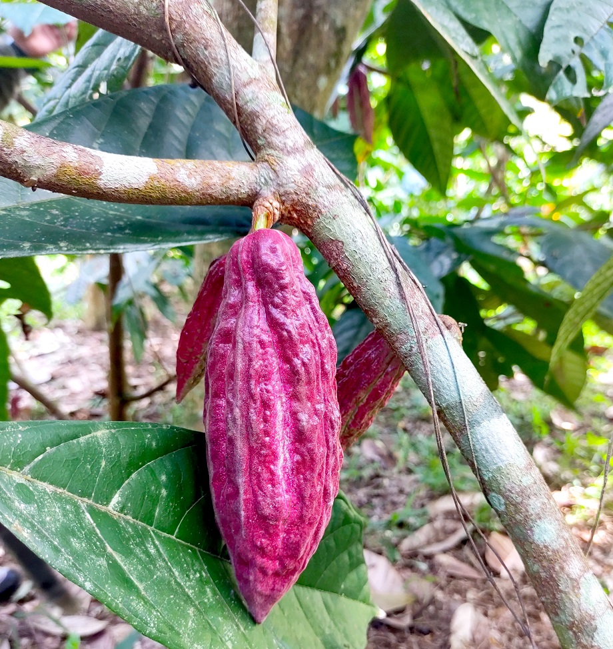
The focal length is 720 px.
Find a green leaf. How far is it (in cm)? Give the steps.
Pixel: (422, 125)
Edges: (404, 68), (443, 193)
Size in pixels = √((443 − 404)² + (193 − 68)²) = 131 px
Real size ≈ 13.0 cm
Depth = focal length × real size ÷ size in pixels = 720 × 13.0 ÷ 131 = 71.5 cm
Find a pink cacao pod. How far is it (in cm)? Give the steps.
Pixel: (271, 418)
Edges: (266, 229), (266, 615)
Size in pixels = 615 − 229 = 386 px
Real size ≈ 18.8 cm
Depth = focal length × real size ÷ size in pixels = 720 × 18.8 ÷ 386 = 35.1 cm
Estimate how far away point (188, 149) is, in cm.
44.8
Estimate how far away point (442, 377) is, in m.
0.36
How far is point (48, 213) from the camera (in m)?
0.41
